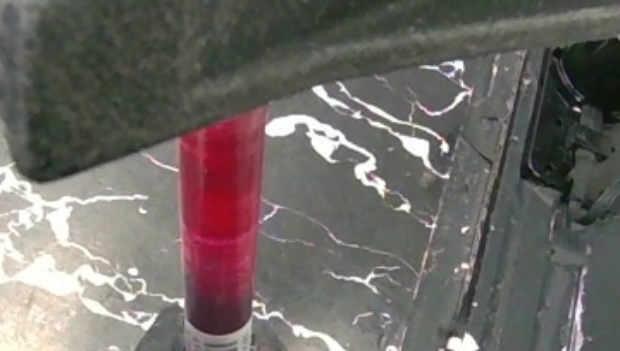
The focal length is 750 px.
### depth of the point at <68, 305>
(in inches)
14

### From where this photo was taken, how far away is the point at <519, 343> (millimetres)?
428

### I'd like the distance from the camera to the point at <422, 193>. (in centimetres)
46

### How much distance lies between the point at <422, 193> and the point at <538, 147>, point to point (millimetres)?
95

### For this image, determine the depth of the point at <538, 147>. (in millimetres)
501

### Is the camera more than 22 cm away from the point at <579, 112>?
Yep.

